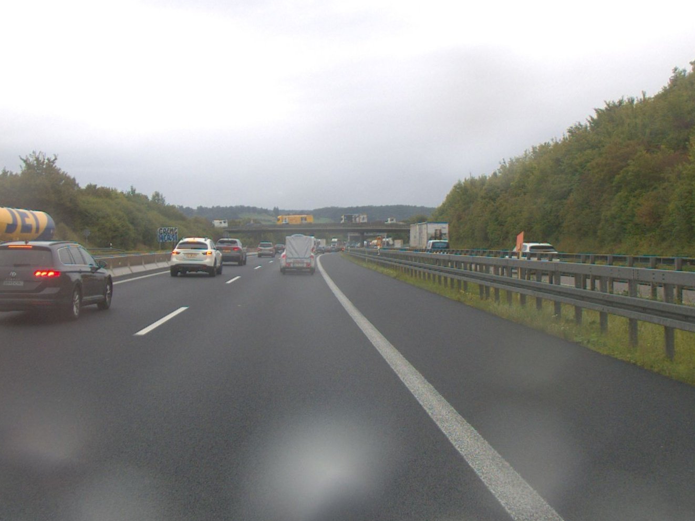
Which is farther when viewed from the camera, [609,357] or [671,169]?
[671,169]

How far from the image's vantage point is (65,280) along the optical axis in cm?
1500

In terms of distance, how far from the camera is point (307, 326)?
1571cm

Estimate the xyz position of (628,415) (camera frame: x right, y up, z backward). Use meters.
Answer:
(2.56, -1.34, -7.87)

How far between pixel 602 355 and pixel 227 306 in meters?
10.2

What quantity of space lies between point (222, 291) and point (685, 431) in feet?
67.0

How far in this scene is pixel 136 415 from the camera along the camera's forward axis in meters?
7.55

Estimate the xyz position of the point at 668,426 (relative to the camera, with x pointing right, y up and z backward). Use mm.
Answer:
(2743, -1353, -7392)

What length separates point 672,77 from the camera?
71.7 metres

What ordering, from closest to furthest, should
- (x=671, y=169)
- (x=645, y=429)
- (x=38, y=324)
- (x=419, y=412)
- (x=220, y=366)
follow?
(x=645, y=429)
(x=419, y=412)
(x=220, y=366)
(x=38, y=324)
(x=671, y=169)

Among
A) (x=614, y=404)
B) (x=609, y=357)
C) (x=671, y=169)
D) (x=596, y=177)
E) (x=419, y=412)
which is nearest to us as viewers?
(x=419, y=412)

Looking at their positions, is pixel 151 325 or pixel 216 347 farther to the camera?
pixel 151 325

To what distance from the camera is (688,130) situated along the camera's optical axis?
58158mm

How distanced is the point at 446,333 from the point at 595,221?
51.5 metres

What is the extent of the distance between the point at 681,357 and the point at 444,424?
6673 mm

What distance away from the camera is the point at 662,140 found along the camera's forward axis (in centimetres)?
6181

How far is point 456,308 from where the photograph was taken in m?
21.0

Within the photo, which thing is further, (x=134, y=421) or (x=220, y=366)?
(x=220, y=366)

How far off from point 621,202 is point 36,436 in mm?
55507

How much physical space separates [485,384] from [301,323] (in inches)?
274

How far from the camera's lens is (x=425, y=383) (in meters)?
9.47

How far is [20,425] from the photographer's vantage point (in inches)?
280

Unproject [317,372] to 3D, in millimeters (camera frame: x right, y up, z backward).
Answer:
(-365, -1272, -10173)
